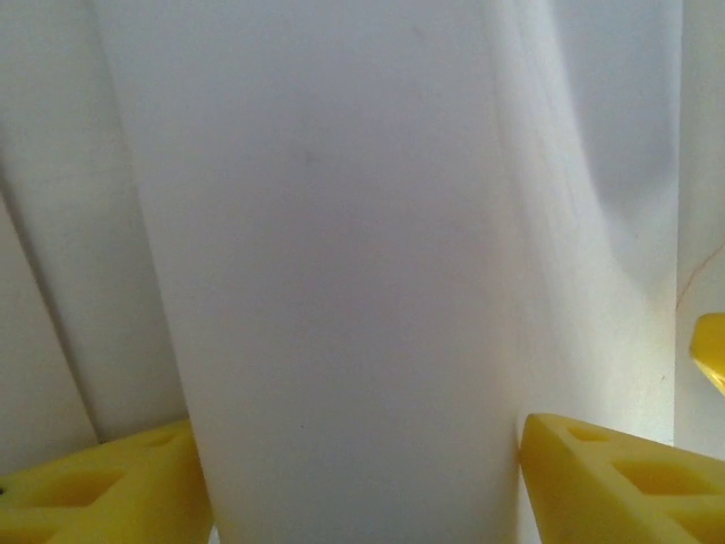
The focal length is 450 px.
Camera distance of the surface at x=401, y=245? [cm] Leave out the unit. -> 7.5
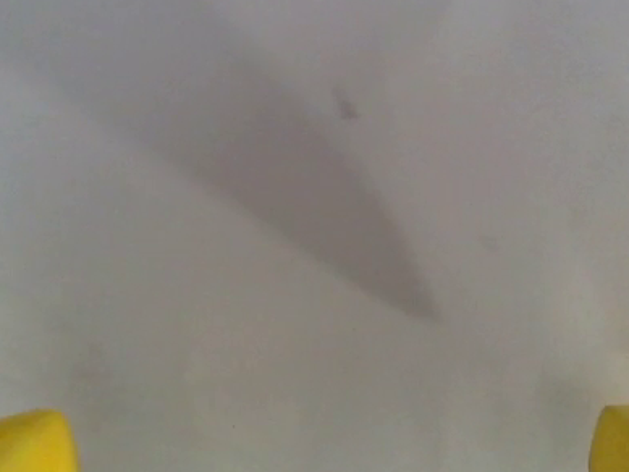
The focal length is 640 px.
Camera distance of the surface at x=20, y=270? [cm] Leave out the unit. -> 10.5
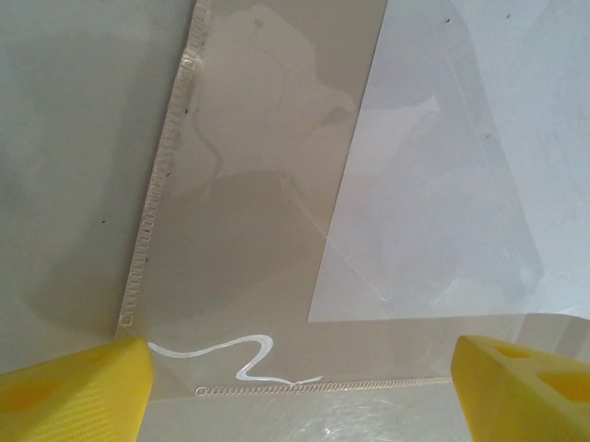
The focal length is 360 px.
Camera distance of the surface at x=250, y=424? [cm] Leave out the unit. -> 13.2
